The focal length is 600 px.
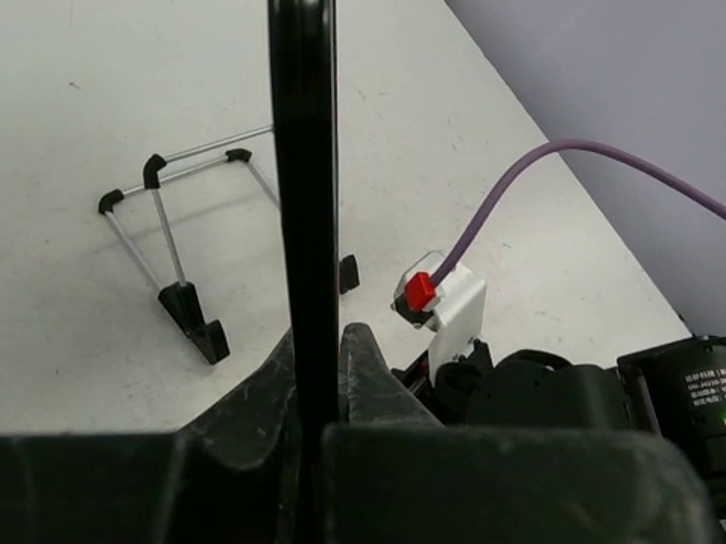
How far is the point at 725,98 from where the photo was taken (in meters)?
0.73

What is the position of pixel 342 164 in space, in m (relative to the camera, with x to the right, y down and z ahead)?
(-0.022, -0.115, 0.640)

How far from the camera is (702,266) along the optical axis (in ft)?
2.65

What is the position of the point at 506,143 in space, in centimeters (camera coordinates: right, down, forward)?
(19.3, -17.2, 80.2)

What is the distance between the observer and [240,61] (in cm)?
64.2

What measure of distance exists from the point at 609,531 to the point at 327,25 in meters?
0.05

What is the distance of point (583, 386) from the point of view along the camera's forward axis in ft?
0.92

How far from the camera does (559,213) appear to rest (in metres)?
0.78

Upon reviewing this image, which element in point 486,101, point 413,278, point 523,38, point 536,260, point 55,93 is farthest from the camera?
point 523,38

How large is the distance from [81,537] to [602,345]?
0.73m

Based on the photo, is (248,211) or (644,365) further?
(248,211)

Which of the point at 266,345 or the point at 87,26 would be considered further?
the point at 87,26

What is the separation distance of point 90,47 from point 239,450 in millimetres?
591

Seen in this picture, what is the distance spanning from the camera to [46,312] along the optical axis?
1.406ft

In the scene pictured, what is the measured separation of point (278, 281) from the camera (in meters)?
0.53

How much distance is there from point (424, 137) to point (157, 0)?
13.23 inches

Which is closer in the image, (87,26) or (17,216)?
(17,216)

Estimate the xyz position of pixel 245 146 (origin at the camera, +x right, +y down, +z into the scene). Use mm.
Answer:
(-117, -124, 590)

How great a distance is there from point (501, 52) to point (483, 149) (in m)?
0.24

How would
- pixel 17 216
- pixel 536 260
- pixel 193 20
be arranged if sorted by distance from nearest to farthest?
pixel 17 216, pixel 193 20, pixel 536 260

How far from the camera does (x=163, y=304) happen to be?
46.9cm

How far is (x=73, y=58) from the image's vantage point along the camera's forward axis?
0.54m

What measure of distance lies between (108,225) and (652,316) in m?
0.66
